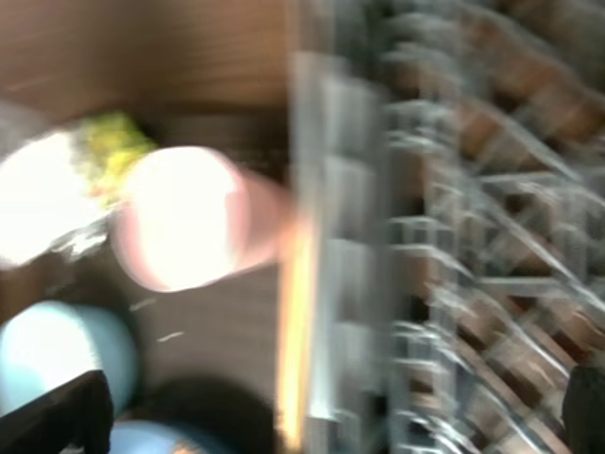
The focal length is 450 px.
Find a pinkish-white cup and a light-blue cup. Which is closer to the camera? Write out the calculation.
Pinkish-white cup: at (204, 214), depth ≈ 23.4 cm
Light-blue cup: at (62, 341), depth ≈ 37.3 cm
Depths: 23.4 < 37.3
Closer to the camera: pinkish-white cup
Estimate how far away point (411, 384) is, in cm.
26.7
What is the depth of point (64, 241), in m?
0.383
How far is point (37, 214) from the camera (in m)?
0.354
